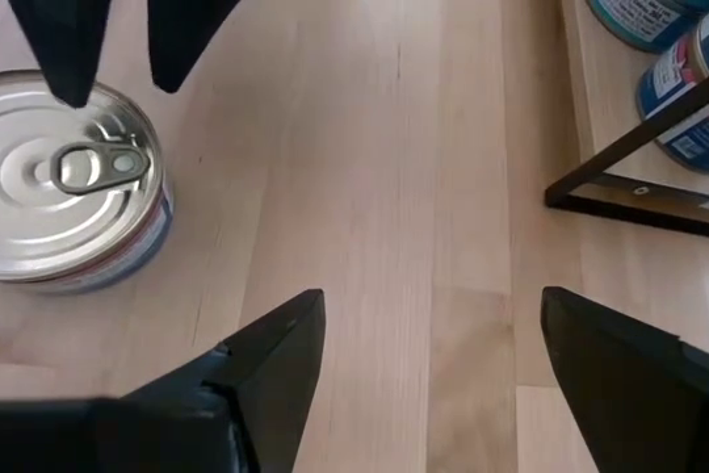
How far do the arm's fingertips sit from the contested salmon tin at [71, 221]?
Roughly 14 cm.

